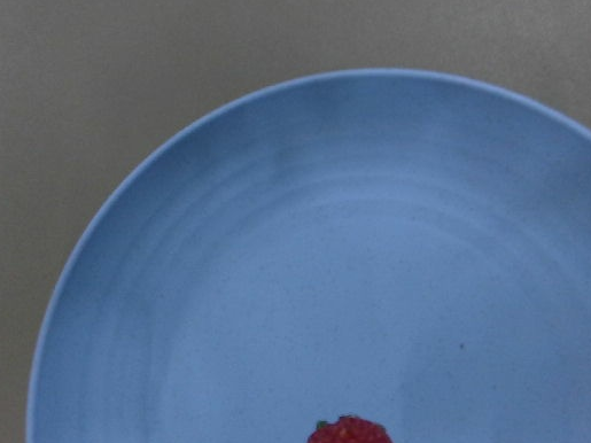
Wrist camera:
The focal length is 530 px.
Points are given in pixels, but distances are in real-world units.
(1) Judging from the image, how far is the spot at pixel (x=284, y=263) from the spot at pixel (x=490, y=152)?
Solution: I'd say 8.5 cm.
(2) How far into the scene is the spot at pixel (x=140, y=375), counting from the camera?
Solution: Estimated at 19.9 cm.
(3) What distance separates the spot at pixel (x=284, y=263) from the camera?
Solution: Depth: 19.9 cm.
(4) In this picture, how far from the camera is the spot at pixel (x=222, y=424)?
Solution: Depth: 19.5 cm.
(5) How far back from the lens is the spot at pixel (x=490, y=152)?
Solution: I'd estimate 18.9 cm.
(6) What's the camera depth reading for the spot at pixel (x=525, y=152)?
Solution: 18.6 cm or so.
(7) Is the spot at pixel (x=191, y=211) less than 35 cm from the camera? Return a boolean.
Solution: True
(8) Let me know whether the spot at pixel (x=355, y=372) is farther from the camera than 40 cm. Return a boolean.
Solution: False
